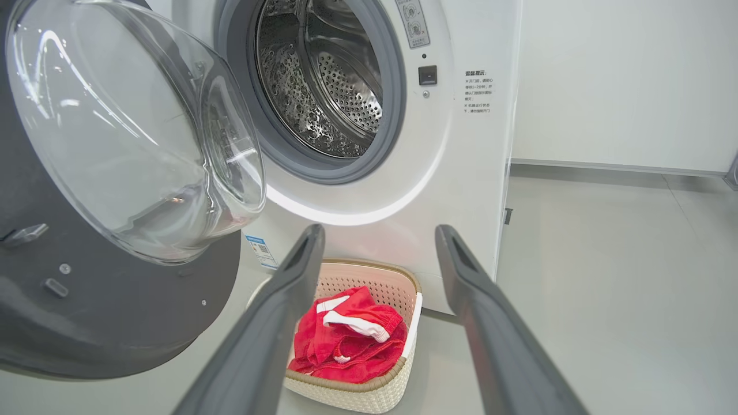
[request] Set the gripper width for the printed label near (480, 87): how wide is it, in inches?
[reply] 1.2
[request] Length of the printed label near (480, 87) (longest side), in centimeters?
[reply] 4.3
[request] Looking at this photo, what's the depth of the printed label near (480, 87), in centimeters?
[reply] 29.0
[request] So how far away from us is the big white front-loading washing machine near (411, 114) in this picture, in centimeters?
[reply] 35.7
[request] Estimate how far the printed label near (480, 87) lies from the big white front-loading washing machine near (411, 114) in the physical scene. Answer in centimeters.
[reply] 9.1
